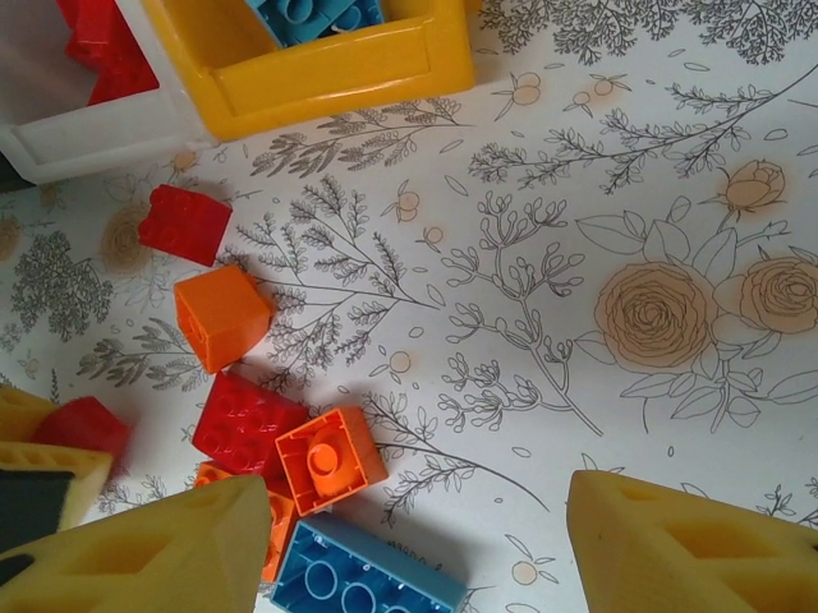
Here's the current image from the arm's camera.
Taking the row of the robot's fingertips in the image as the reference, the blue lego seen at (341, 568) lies below it.
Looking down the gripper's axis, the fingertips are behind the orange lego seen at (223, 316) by 4.7 inches.
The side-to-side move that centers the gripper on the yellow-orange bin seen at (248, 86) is 2.7 inches to the left.
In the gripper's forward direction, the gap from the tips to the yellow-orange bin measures 6.1 inches.
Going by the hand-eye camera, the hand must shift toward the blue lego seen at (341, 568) down.
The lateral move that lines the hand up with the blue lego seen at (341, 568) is 1.0 inches to the left.
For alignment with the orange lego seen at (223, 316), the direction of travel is left.
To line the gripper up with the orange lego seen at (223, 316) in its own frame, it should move 3.2 inches to the left and 0.8 inches down.
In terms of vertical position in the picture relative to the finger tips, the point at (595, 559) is further down.
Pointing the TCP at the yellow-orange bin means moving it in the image up.
